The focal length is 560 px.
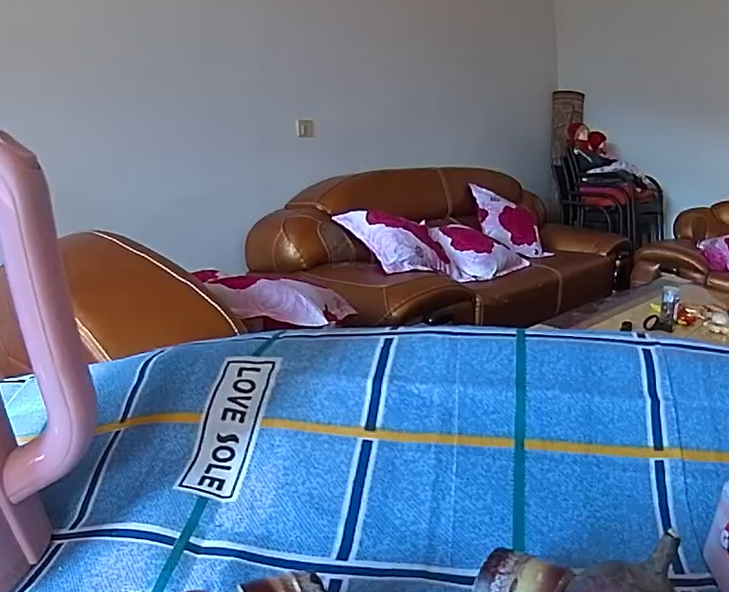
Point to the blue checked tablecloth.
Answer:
(407, 473)

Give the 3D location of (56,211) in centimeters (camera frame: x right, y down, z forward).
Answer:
(-117.9, -39.3, 193.2)

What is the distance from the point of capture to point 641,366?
0.298 meters

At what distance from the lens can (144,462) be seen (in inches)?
11.34

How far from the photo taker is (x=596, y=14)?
393.6 centimetres

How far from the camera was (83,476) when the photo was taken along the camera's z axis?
0.948 feet

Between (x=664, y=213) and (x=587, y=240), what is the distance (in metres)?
1.139

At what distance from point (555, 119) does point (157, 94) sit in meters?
3.248

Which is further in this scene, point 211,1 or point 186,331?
point 211,1

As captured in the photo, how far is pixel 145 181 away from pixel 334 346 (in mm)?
2121

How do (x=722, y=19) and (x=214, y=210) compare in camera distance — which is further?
(x=722, y=19)

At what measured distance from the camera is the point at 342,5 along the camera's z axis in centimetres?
275.4

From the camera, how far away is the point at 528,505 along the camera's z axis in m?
0.246

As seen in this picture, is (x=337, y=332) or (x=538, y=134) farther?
(x=538, y=134)

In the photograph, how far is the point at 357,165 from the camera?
2.969 meters

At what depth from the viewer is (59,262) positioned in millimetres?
218

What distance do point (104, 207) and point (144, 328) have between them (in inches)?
54.25

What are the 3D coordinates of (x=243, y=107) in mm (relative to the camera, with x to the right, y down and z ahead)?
(-552, -897, 2463)
